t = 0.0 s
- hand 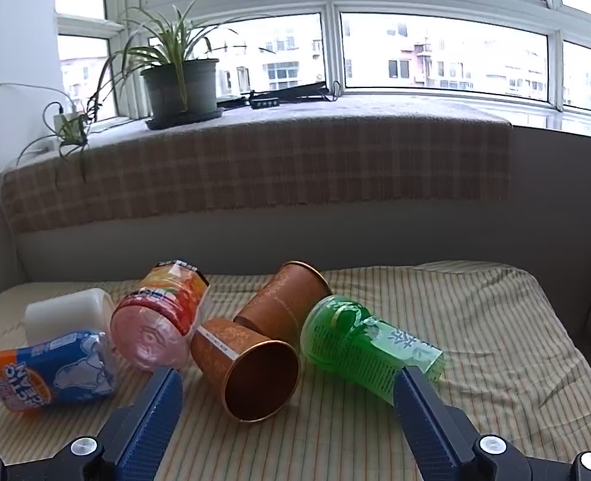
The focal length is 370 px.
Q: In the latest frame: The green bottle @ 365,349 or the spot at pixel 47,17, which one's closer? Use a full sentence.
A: In the comparison between the spot at pixel 47,17 and the green bottle @ 365,349, the closer to the camera is the green bottle @ 365,349.
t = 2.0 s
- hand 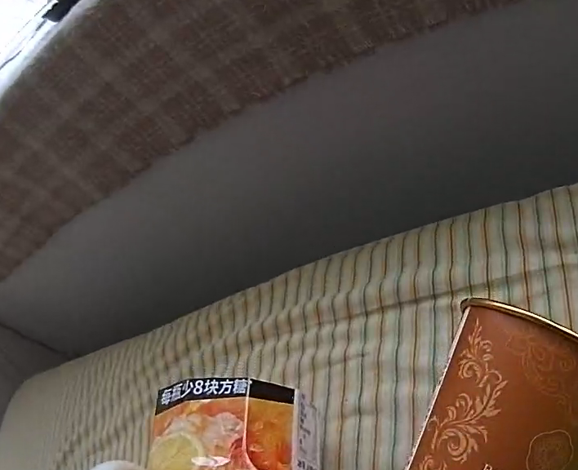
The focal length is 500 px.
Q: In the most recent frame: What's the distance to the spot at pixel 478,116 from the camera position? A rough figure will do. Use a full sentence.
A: The z-distance from the camera to the spot at pixel 478,116 is 32 centimeters.
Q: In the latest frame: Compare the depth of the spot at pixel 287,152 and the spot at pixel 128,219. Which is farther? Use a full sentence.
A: In terms of distance to the camera, between the spot at pixel 287,152 and the spot at pixel 128,219 the larger belongs to the spot at pixel 128,219.
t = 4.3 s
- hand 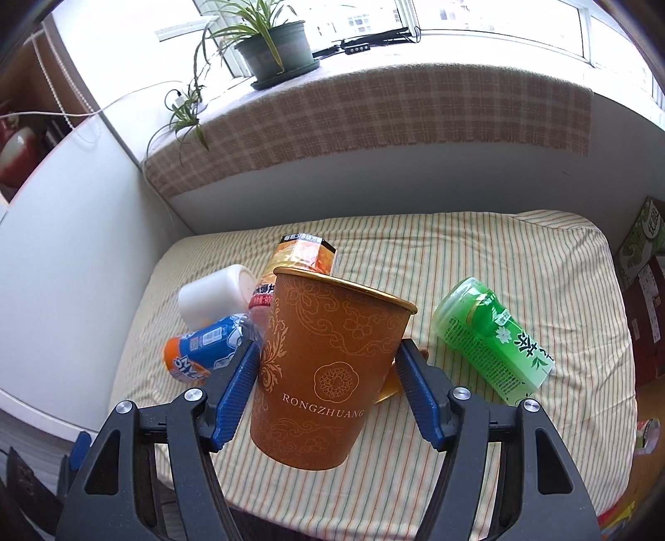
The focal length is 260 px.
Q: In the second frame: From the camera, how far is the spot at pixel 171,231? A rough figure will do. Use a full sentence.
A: The camera sees the spot at pixel 171,231 at a depth of 43 centimeters.
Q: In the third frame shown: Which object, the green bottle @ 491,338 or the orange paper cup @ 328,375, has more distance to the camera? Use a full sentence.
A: Between the orange paper cup @ 328,375 and the green bottle @ 491,338, the one that lies farther from the camera is the green bottle.
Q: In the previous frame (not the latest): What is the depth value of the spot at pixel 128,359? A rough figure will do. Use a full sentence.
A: The distance from the camera to the spot at pixel 128,359 is 37 centimeters.
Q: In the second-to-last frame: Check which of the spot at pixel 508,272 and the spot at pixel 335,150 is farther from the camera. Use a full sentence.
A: Out of the spot at pixel 508,272 and the spot at pixel 335,150, the one further from the camera is the spot at pixel 335,150.
